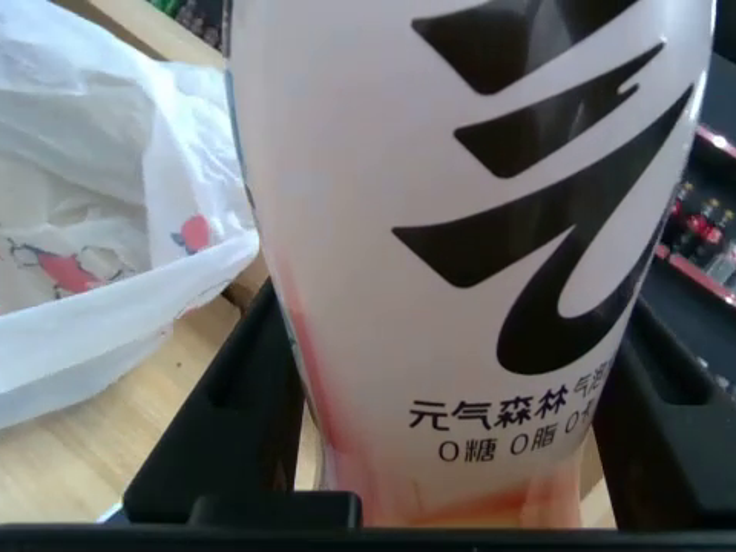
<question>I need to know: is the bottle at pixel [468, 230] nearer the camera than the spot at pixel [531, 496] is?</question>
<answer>Yes.</answer>
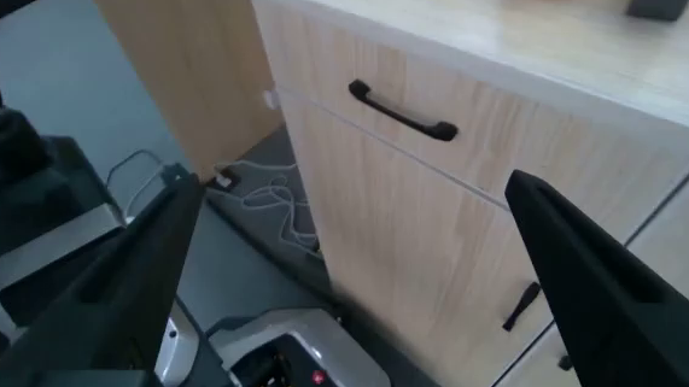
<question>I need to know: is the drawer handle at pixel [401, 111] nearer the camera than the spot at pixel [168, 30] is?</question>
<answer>Yes.</answer>
